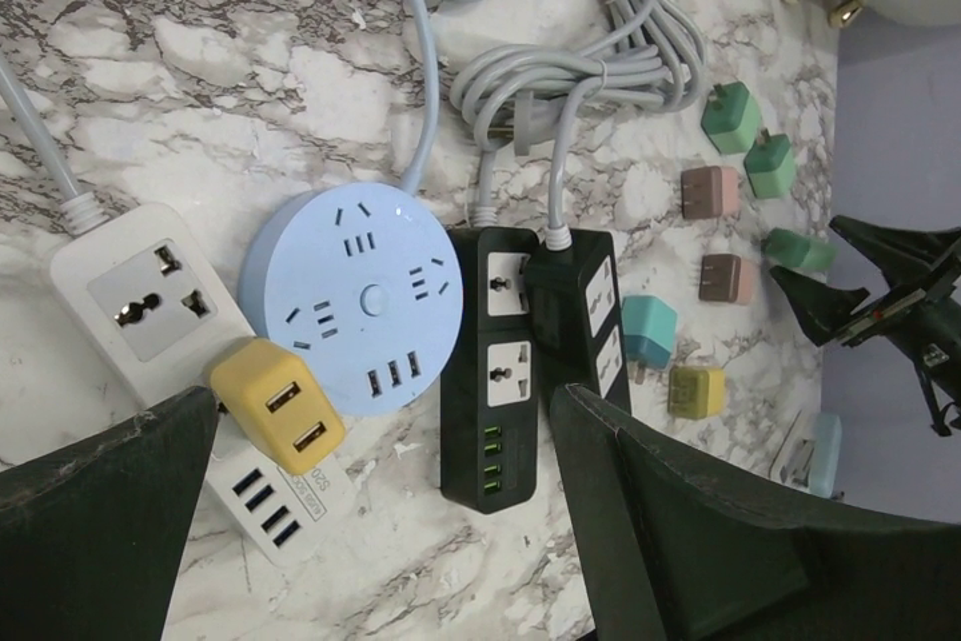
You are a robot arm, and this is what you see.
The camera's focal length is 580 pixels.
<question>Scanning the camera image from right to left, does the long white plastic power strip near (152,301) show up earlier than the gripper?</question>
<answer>no</answer>
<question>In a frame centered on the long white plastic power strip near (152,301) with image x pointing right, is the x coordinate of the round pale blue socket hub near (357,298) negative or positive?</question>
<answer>positive</answer>
